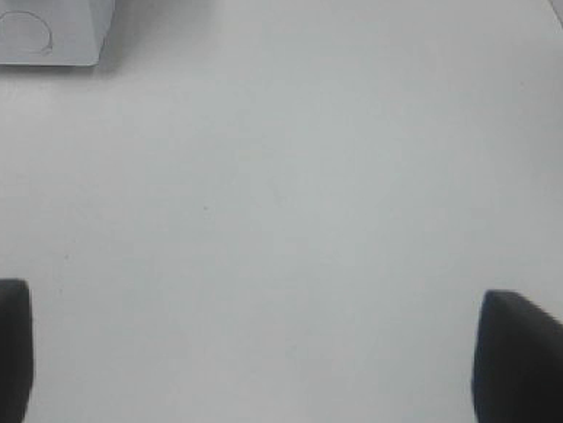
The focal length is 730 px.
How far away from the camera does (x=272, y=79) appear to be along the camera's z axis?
528 mm

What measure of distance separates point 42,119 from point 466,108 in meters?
0.30

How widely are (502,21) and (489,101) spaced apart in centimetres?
10.2

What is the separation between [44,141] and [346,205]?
203 mm

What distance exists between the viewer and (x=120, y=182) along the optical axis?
45.8cm

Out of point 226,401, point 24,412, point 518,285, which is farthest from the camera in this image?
point 518,285

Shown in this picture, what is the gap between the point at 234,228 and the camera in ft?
1.44

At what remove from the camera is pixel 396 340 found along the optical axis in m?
0.40

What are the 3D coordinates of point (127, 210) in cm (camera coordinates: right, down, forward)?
(-9.4, -0.1, 44.4)

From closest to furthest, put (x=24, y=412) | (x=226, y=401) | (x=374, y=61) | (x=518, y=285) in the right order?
(x=24, y=412)
(x=226, y=401)
(x=518, y=285)
(x=374, y=61)

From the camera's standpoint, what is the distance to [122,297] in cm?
40.6

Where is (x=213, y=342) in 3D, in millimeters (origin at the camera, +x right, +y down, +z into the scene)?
(-36, 69, 392)

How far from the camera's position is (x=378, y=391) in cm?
38.0

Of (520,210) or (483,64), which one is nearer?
(520,210)

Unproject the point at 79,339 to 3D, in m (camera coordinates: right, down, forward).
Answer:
(-0.106, 0.067, 0.389)

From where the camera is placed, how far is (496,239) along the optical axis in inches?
17.61

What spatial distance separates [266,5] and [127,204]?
231 millimetres

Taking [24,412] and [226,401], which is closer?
[24,412]

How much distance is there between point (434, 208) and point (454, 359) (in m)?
0.10

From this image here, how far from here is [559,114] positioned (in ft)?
1.72

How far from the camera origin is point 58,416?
36.3 cm

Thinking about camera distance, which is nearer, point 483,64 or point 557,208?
point 557,208

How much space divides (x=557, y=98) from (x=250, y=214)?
0.25 metres
